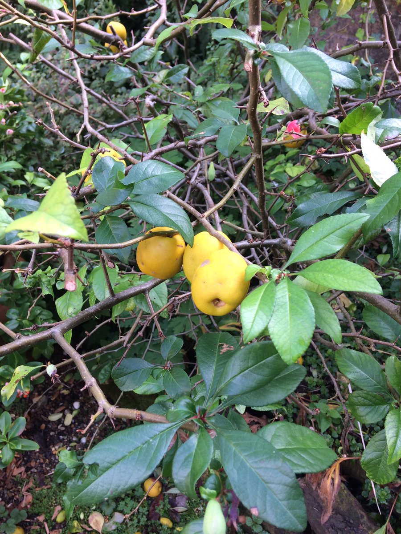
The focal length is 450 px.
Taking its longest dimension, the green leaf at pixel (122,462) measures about 0.082 m.
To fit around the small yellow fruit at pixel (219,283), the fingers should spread 0.039 m.
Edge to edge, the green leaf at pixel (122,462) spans 0.034 m.
